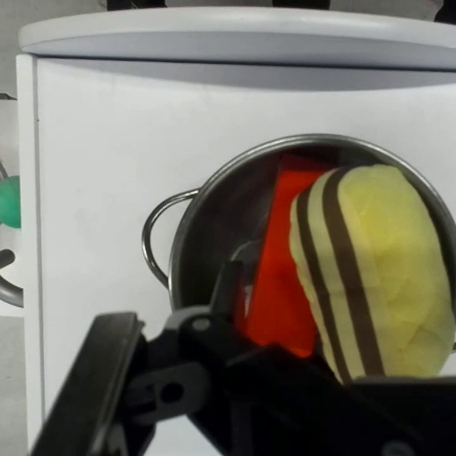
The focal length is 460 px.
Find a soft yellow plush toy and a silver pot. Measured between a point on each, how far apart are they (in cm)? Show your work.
Soft yellow plush toy: at (363, 239), depth ≈ 16.5 cm
Silver pot: at (223, 222), depth ≈ 22.4 cm
Offset in the image plane ≈ 5.9 cm
Depth offset = 22.4 - 16.5 = 5.9 cm
Distance = √(offset in the image plane² + depth offset²) = √(5.9² + 5.9²) = 8.3 cm
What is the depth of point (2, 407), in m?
1.235
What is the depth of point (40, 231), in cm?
25.6
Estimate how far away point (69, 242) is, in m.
0.256
